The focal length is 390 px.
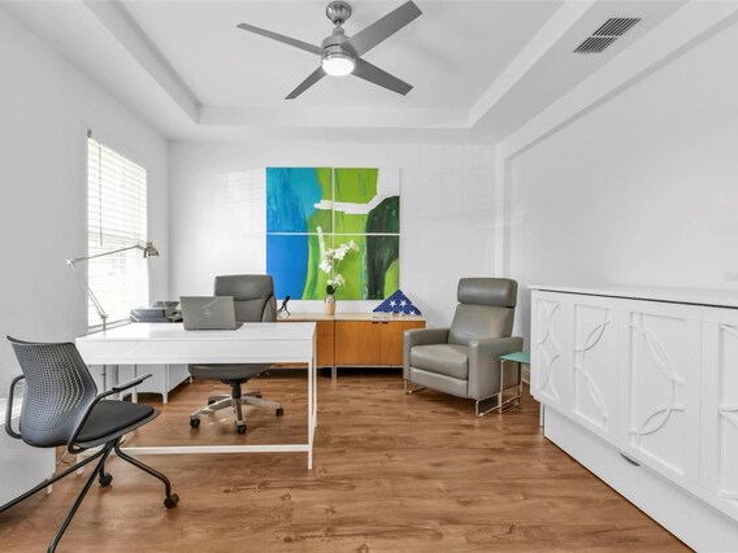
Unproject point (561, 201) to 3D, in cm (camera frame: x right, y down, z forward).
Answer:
(176, -69, 367)

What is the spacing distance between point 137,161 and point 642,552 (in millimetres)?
4641

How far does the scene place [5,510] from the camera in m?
1.85

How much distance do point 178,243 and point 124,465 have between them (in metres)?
2.86

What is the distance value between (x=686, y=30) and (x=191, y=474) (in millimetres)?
3812

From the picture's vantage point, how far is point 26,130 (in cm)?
231

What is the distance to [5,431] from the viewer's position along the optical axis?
1777 mm

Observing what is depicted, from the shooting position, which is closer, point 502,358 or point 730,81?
point 730,81

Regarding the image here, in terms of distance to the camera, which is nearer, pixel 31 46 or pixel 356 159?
pixel 31 46

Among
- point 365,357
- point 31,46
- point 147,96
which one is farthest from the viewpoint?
point 365,357

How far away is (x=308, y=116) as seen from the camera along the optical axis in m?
4.07

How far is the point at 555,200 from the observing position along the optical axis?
3770 mm

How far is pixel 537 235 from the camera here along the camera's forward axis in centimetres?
409

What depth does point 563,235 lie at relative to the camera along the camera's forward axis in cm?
364

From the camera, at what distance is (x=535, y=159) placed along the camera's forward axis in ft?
13.5

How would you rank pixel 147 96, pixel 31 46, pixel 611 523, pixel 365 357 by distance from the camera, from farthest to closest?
pixel 365 357, pixel 147 96, pixel 31 46, pixel 611 523

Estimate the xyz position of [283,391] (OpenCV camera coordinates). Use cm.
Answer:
(-85, 114, 386)

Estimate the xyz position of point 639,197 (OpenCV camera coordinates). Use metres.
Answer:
(1.84, -0.54, 2.75)

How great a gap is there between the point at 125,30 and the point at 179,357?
2202 mm

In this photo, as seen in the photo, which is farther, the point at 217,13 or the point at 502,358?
the point at 502,358

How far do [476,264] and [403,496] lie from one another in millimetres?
3280

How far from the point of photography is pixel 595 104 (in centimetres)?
311

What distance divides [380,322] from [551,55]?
111 inches
